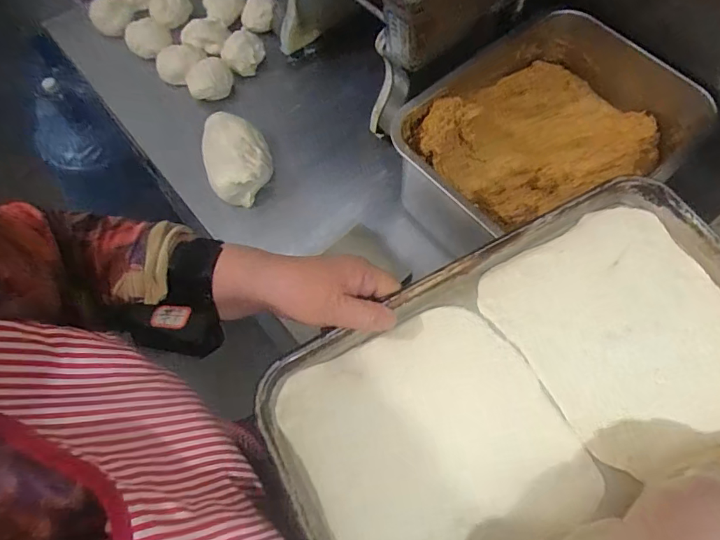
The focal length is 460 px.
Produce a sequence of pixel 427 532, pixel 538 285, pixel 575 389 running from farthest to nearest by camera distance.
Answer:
pixel 538 285 → pixel 575 389 → pixel 427 532

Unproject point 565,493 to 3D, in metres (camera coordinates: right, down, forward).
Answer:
(0.146, 0.160, 0.331)

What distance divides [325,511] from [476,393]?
0.461 ft

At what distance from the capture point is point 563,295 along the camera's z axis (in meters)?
0.395

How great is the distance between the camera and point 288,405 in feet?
1.165

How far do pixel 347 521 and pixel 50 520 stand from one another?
19.1 centimetres

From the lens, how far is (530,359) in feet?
1.209

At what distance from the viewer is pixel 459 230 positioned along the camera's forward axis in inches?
23.64

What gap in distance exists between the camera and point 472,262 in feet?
1.270

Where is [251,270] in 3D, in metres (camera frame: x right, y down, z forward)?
(-0.084, 0.000, 0.359)

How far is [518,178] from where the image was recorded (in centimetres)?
57.4

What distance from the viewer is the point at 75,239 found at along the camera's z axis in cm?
36.1

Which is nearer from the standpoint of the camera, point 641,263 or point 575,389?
point 575,389

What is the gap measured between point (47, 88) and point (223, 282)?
106.1cm

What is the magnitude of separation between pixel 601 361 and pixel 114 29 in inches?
33.21

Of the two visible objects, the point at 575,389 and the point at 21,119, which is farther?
the point at 21,119

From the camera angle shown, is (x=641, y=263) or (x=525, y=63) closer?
(x=641, y=263)

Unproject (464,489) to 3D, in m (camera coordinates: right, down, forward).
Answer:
(0.075, 0.159, 0.337)

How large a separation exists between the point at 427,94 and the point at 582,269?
0.915 ft

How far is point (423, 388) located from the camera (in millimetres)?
358

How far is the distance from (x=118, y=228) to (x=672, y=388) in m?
0.453

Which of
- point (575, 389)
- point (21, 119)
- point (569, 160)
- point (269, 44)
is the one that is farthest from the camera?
point (21, 119)

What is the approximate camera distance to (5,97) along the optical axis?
153.6cm
